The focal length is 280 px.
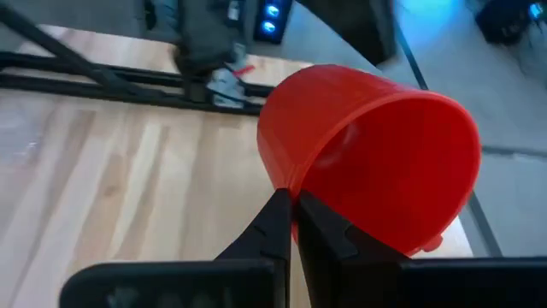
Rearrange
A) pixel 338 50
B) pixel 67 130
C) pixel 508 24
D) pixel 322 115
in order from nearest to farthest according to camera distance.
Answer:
1. pixel 322 115
2. pixel 67 130
3. pixel 338 50
4. pixel 508 24

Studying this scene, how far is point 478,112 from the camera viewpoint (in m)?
2.065

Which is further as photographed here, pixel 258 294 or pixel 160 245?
pixel 160 245

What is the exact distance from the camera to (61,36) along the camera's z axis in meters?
0.571

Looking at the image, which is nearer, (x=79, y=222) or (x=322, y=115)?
(x=322, y=115)

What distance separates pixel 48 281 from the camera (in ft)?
1.155

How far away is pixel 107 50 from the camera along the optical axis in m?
0.575

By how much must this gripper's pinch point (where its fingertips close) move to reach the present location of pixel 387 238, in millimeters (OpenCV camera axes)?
(49, 25, 34)

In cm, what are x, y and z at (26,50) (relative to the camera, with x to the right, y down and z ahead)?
(-46.0, -19.3, 51.7)

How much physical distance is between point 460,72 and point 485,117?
493 mm

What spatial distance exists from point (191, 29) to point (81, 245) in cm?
34.5

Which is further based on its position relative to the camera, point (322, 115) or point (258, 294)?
point (322, 115)

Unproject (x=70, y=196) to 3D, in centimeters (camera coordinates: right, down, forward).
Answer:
(-30.3, 6.3, 41.3)

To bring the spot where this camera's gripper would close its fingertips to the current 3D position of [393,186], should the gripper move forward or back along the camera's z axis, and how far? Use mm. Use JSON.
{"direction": "forward", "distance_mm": 47}

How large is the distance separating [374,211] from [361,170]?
2.6 cm

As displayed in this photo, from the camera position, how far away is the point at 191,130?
1.688ft

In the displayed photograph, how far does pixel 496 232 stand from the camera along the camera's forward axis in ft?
4.942

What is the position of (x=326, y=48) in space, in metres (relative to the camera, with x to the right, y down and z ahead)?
(0.404, -0.789, 2.078)

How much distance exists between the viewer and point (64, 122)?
1.554 feet

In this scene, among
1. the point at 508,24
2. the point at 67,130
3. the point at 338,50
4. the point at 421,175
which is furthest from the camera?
the point at 508,24

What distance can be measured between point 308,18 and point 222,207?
7.174ft

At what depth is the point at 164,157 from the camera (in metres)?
0.476

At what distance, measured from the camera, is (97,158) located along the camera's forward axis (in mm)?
452

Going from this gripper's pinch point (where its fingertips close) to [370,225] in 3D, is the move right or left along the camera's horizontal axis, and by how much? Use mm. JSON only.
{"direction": "right", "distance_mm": 43}

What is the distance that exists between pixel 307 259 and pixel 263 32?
1937mm

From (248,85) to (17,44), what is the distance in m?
0.438

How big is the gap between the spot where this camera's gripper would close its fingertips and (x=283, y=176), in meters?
0.012
